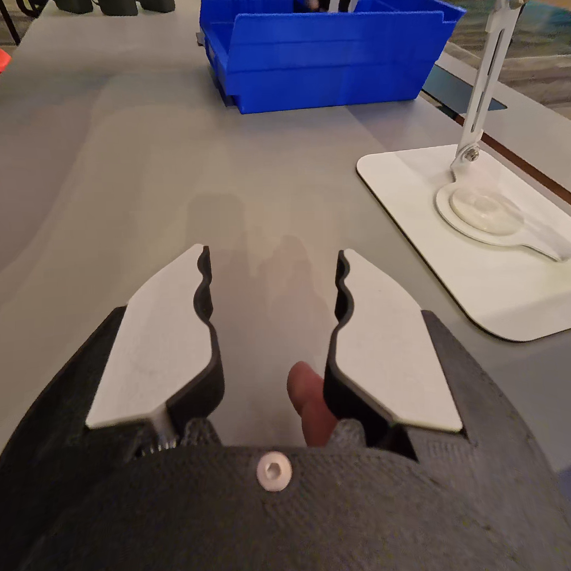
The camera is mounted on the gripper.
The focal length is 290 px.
Comparing the spot at pixel (x=29, y=21) with the table near (x=114, y=182), the object at greater depth is the spot at pixel (x=29, y=21).
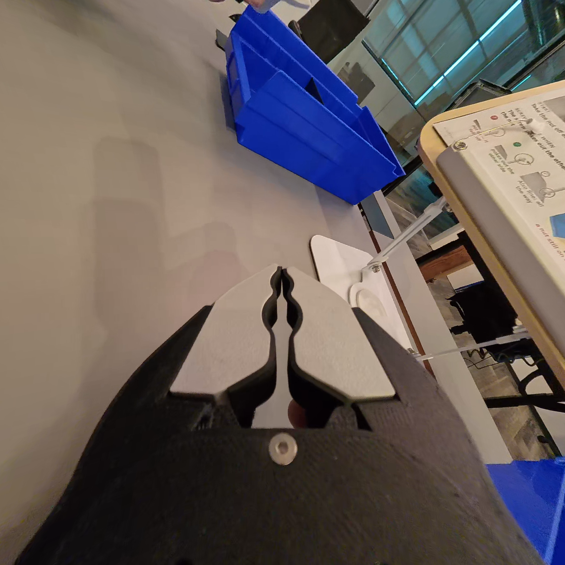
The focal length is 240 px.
Comparing the spot at pixel (x=543, y=132) with the grey table near (x=122, y=183), the object at greater depth is the spot at pixel (x=543, y=132).
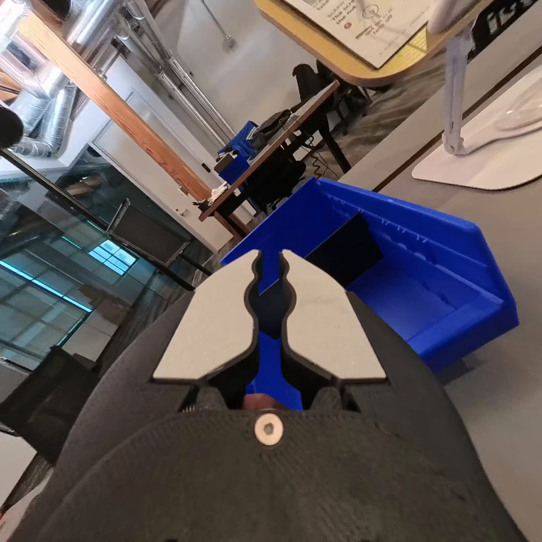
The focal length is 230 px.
Comparing the blue bin near (x=439, y=264) with the spot at pixel (x=429, y=354), the object at greater depth is the blue bin near (x=439, y=264).
